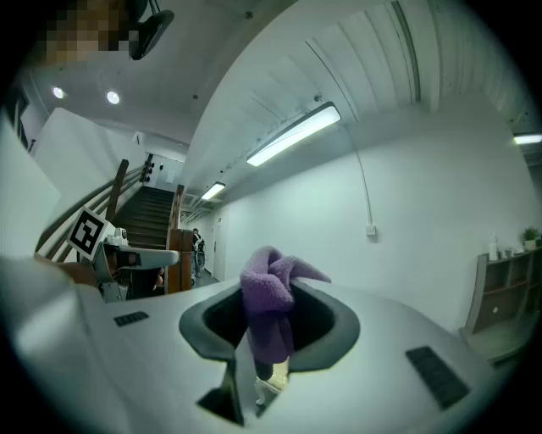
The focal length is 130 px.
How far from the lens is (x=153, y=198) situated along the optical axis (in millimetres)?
3497

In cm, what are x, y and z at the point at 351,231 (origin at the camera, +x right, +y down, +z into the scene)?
(77.2, 15.4, 110.9)

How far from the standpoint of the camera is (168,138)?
3.77 meters

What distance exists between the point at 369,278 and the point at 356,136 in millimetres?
1450

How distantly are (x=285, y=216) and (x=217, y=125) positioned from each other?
1381 mm

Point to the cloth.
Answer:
[263,314]

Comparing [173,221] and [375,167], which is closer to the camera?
[375,167]

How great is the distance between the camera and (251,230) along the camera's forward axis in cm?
235.5

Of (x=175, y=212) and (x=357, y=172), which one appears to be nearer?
(x=357, y=172)

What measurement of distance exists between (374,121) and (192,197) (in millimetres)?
4201

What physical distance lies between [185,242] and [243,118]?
140.5 cm

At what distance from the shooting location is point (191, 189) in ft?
10.65

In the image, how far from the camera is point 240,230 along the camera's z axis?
8.643 ft

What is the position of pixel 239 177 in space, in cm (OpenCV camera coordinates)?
(-68.4, -83.3, 268.2)

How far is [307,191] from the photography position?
5.090 ft

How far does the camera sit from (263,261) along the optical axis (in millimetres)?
97

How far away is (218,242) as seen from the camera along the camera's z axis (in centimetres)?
350.6

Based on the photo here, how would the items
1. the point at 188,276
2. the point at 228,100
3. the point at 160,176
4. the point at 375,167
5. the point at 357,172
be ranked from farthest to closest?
the point at 160,176
the point at 357,172
the point at 375,167
the point at 228,100
the point at 188,276
